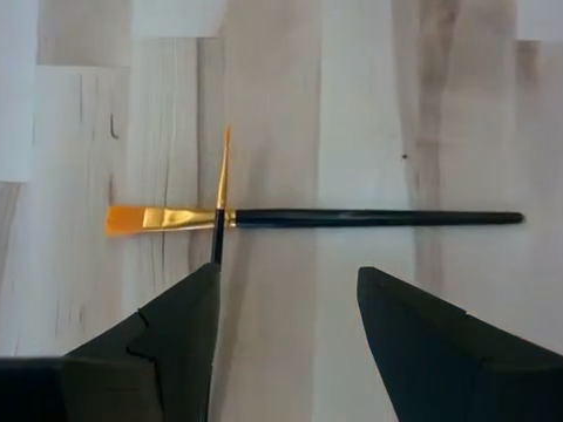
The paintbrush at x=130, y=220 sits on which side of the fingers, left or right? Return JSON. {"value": "left"}
